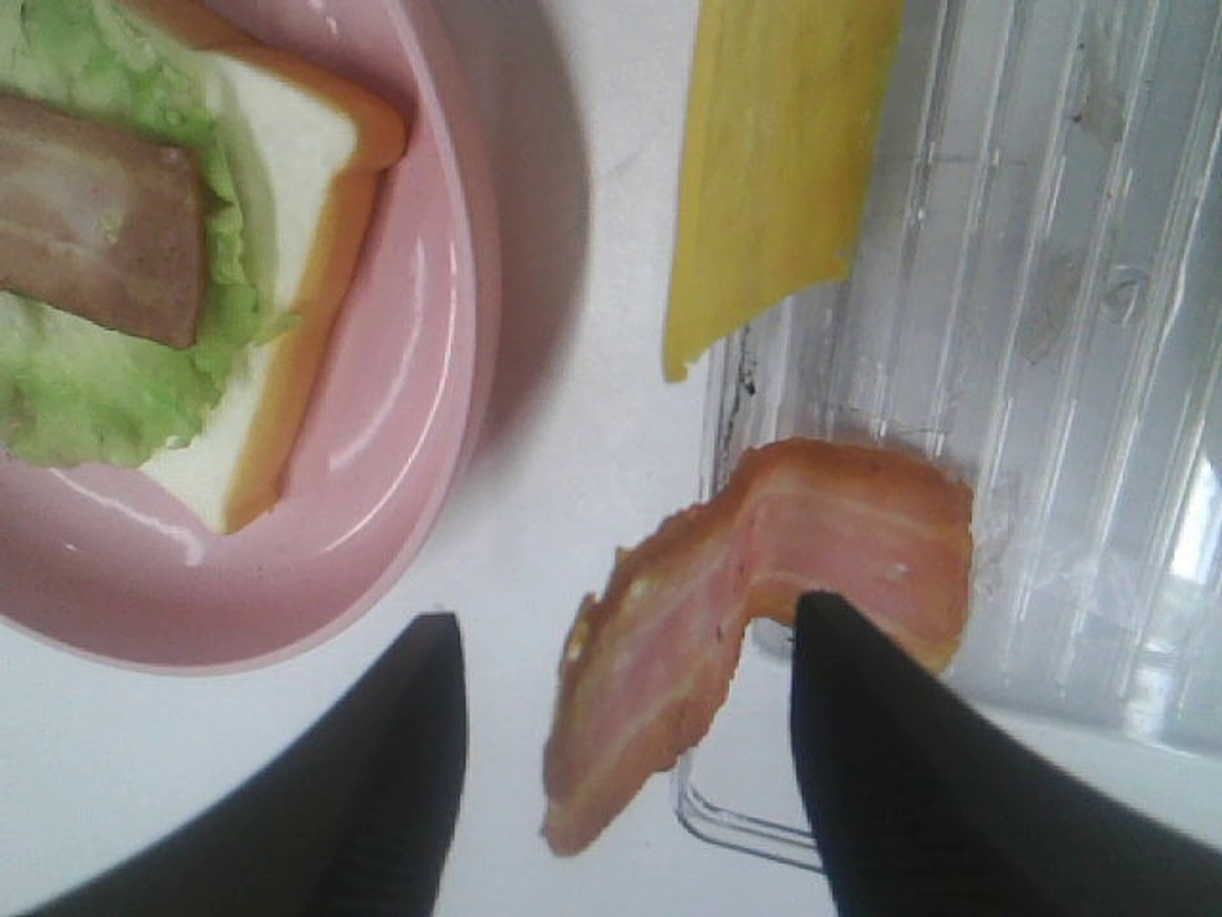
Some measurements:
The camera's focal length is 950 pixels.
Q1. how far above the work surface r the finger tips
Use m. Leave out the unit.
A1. 0.09

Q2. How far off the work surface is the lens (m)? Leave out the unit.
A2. 0.19

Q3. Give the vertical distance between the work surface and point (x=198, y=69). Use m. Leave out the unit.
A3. 0.03

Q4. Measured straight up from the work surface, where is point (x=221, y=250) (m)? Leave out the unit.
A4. 0.03

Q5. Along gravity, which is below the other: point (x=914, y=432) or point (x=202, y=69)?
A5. point (x=914, y=432)

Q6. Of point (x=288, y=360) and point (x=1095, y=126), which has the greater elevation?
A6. point (x=288, y=360)

